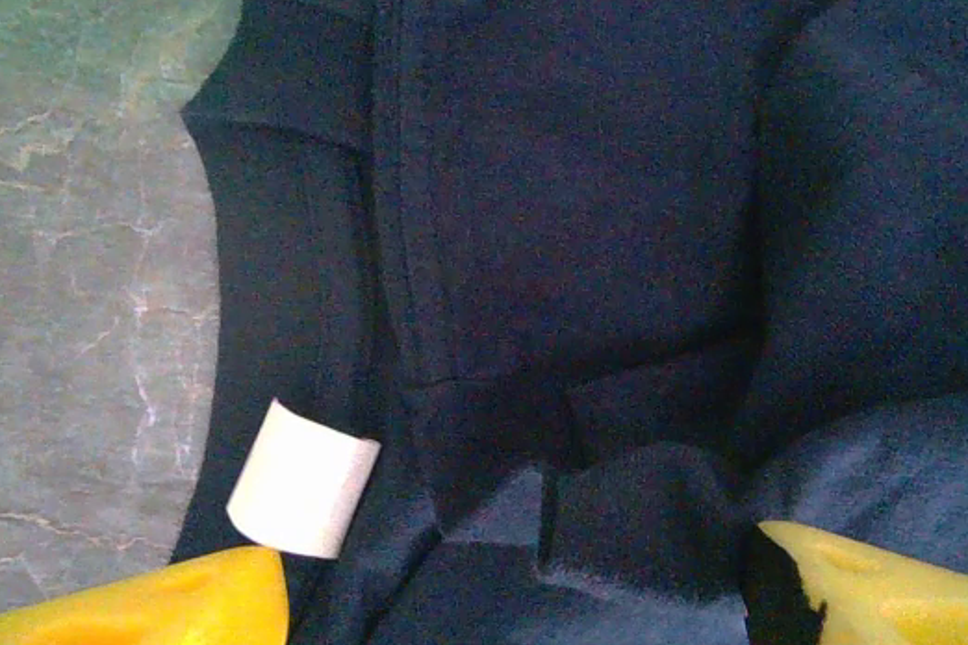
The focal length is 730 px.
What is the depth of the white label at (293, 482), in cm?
14.1
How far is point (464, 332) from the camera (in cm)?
13.7
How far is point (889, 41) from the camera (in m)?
0.133
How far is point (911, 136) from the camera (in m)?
0.123
